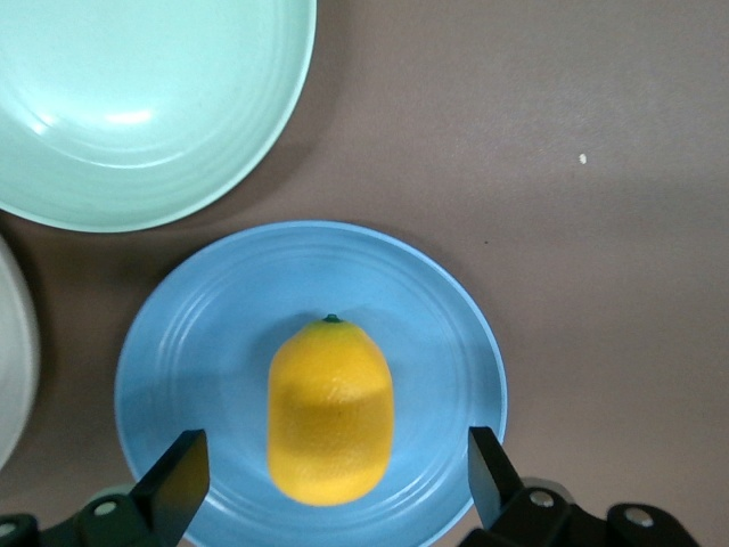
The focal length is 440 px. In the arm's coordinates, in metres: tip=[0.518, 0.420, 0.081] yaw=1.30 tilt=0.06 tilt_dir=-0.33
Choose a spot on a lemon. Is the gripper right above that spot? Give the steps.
Lemon: pixel (330, 413)
Spot straight below the gripper: (340, 412)
Gap right in the picture ≈ -0.004 m
Gap up in the picture ≈ 0.000 m
Picture right, in the arm's axes = (cos(yaw), sin(yaw)) = (cos(1.30), sin(1.30)) = (0.267, 0.964)
Picture up, in the arm's axes = (-sin(yaw), cos(yaw)) = (-0.964, 0.267)
Move = gap right × picture right + gap up × picture up = -0.004 × (0.267, 0.964) + 0.000 × (-0.964, 0.267) = (-0.001, -0.004) m
New position = tip + move = (0.518, 0.420) + (-0.001, -0.004) = (0.517, 0.416) m
Distance to move = √((-0.001)² + (-0.004)²) = 0.004 m
Lined up (within 0.02 m)? 0.004 < 0.02, so yes
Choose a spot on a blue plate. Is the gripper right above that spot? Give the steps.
Blue plate: pixel (204, 342)
Spot straight below the gripper: (340, 412)
Gap right in the picture ≈ -0.072 m
Gap up in the picture ≈ 0.014 m
Picture right, in the arm's axes = (cos(yaw), sin(yaw)) = (cos(1.30), sin(1.30)) = (0.267, 0.964)
Picture up, in the arm's axes = (-sin(yaw), cos(yaw)) = (-0.964, 0.267)
Move = gap right × picture right + gap up × picture up = -0.072 × (0.267, 0.964) + 0.014 × (-0.964, 0.267) = (-0.033, -0.066) m
New position = tip + move = (0.518, 0.420) + (-0.033, -0.066) = (0.485, 0.354) m
Distance to move = √((-0.033)² + (-0.066)²) = 0.074 m
Lined up (within 0.02 m)? 0.074 ≥ 0.02, so no
